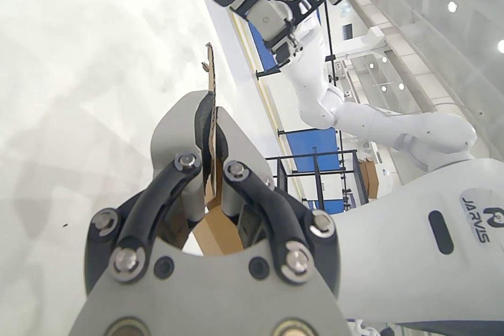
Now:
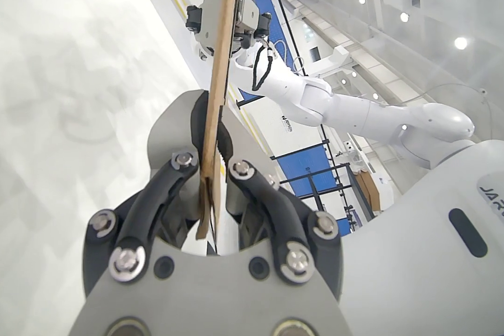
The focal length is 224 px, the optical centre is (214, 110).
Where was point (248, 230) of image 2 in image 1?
on the gripper
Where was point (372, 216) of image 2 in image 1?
[366, 201]
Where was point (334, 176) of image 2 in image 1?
[339, 159]
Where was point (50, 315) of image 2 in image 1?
hidden
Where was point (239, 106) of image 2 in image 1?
[257, 77]
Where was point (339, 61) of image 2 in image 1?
[371, 43]
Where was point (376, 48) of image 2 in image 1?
[414, 35]
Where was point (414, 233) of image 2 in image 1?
[395, 224]
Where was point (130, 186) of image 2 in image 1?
hidden
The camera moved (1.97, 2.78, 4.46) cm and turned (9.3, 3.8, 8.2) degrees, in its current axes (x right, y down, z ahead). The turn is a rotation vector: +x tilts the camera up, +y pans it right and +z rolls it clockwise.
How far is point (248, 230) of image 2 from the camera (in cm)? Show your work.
In image 1: it moves with the camera, so can't triangulate
Estimated depth ≈ 8.5 cm
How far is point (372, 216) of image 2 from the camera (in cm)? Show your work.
In image 1: (366, 201)
Lens distortion: too large to triangulate
Estimated depth ≈ 154.9 cm
